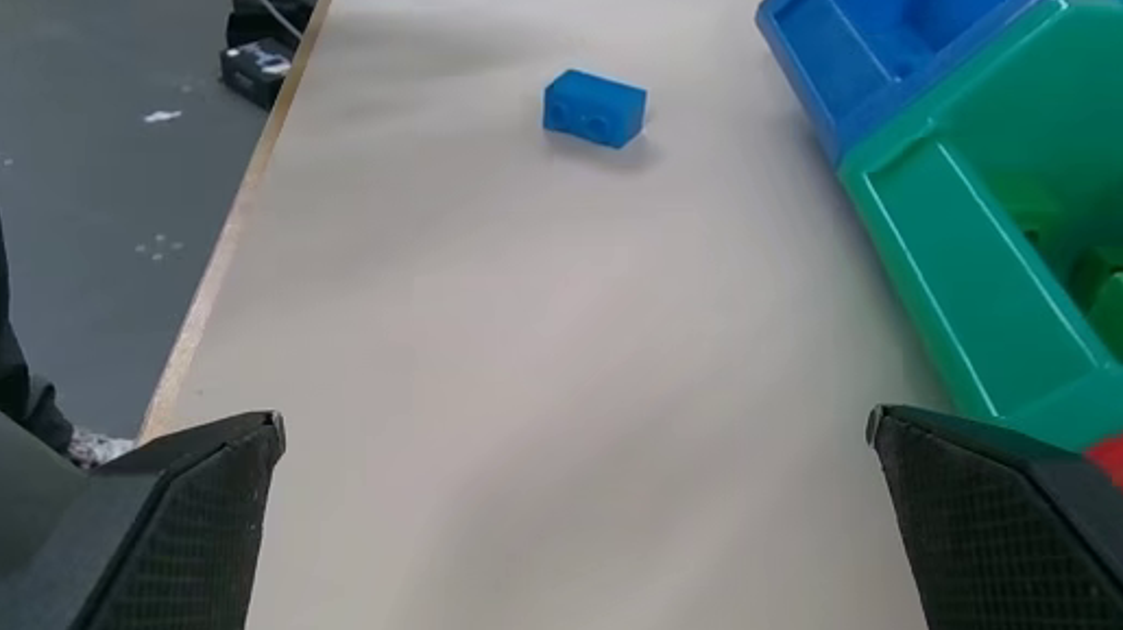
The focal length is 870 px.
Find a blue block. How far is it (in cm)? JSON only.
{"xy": [596, 107], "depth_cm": 29.0}
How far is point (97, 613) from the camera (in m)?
0.060
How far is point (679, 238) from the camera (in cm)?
25.4
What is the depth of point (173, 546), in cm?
7.2
